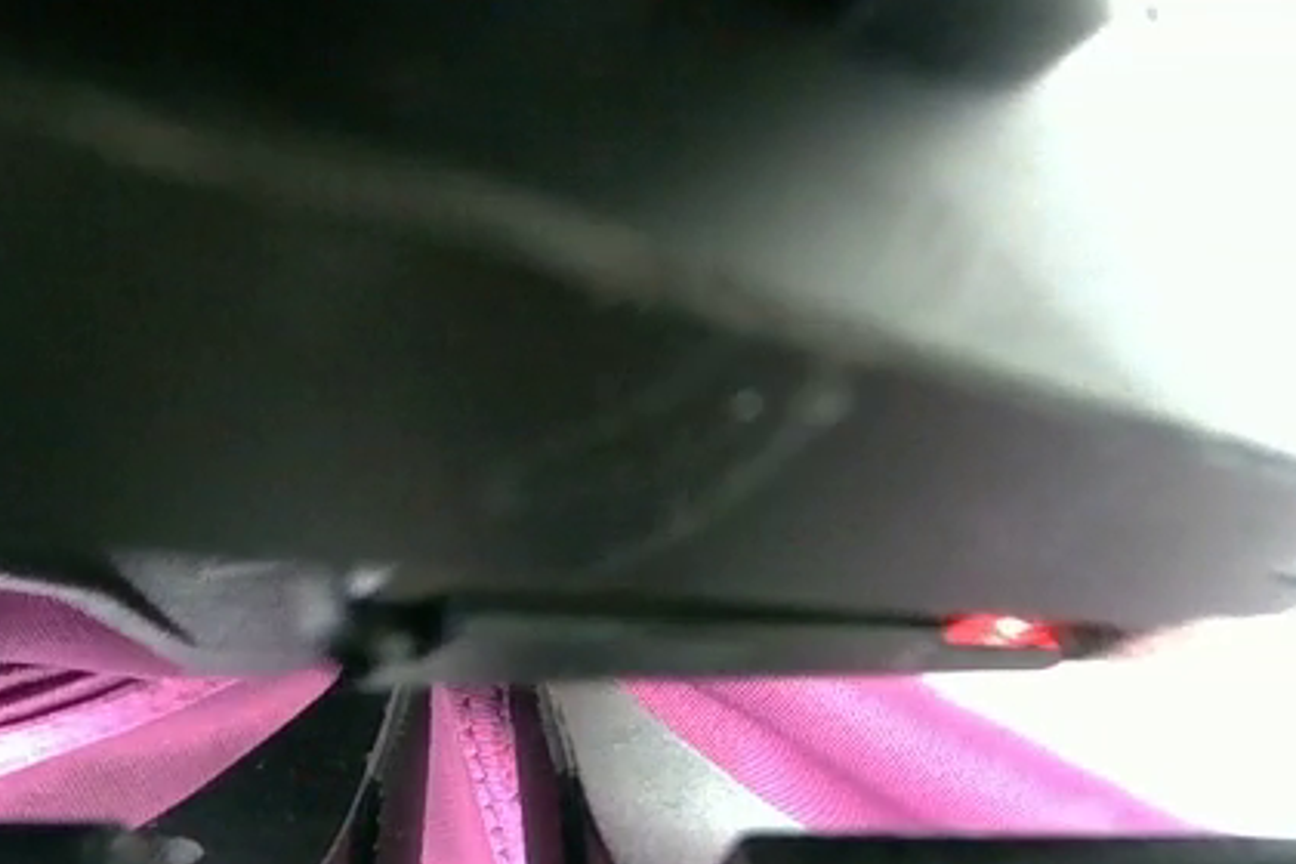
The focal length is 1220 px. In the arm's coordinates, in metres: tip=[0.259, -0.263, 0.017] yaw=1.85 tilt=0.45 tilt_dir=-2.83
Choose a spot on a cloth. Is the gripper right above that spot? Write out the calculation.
Cloth: at (29, 711)
Where the gripper would land: (468, 594)
Error right in the image ≈ -0.055 m
Error up in the image ≈ -0.010 m
Image right, in the arm's axes = (cos(yaw), sin(yaw)) = (cos(1.85), sin(1.85)) = (-0.276, 0.961)
Image up, in the arm's axes = (-sin(yaw), cos(yaw)) = (-0.961, -0.276)
Move = error right × image right + error up × image up = -0.055 × (-0.276, 0.961) + (-0.010) × (-0.961, -0.276) = (0.025, -0.050) m
New position = tip + move = (0.259, -0.263) + (0.025, -0.050) = (0.284, -0.313) m
Length of the move = √(0.025² + (-0.050)²) = 0.056 m
Lined up (within 0.02 m)? 0.056 ≥ 0.02, so no
